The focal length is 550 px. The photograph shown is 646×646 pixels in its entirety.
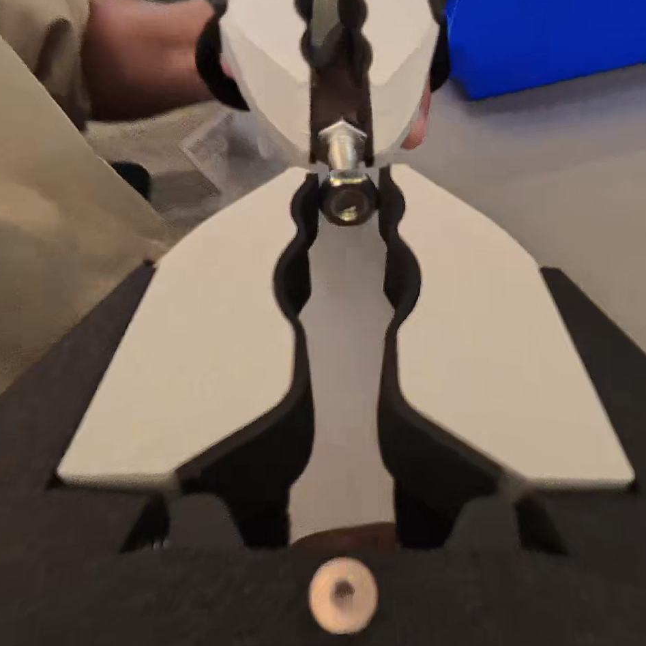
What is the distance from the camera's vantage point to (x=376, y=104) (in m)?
0.14

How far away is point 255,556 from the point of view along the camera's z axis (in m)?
0.06

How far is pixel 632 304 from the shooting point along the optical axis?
0.851 ft

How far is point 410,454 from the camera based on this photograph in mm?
76

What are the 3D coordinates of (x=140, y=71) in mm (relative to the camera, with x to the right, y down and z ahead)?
(-127, -179, 366)

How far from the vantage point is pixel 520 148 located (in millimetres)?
337

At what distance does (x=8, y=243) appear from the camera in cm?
26.3

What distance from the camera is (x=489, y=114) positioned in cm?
36.4

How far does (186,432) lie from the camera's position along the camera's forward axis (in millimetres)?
72

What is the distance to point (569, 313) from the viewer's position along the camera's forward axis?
8.5 centimetres
